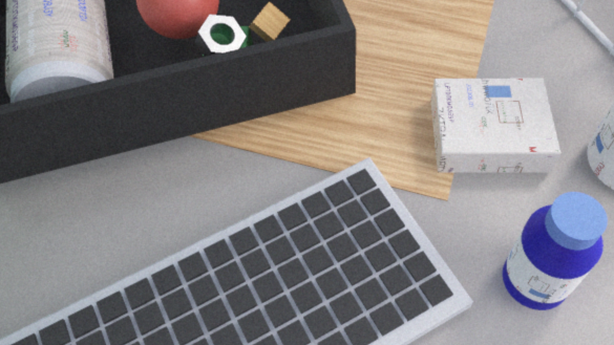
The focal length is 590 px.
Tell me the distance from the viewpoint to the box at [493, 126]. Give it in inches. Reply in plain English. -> The depth is 17.2 inches.
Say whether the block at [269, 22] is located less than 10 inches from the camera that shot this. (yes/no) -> No
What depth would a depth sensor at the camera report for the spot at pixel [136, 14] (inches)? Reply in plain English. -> The camera is 22.0 inches from the spot at pixel [136, 14].
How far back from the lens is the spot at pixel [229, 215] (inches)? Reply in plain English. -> Depth: 17.5 inches.
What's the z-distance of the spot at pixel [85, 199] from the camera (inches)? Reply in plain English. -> About 18.1 inches from the camera.
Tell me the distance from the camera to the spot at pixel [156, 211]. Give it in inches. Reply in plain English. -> Looks like 17.8 inches.
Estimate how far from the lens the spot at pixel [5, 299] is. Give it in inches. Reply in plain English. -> Estimated at 16.6 inches.
